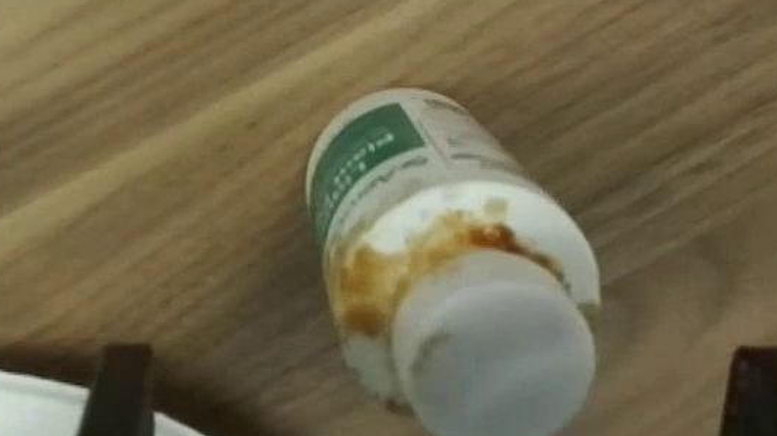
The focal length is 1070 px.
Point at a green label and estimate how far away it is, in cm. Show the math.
Location: (365, 158)
Edge pixels: (311, 210), (406, 113)
Size in pixels = √((406 − 311)² + (210 − 113)²) = 136 px
Physical size ≈ 2.6 cm
Depth = focal length × physical size ÷ size in pixels = 1070 × 2.6 ÷ 136 = 20.5 cm
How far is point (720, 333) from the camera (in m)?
0.252
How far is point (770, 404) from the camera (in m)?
0.146
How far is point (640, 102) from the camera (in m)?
0.234
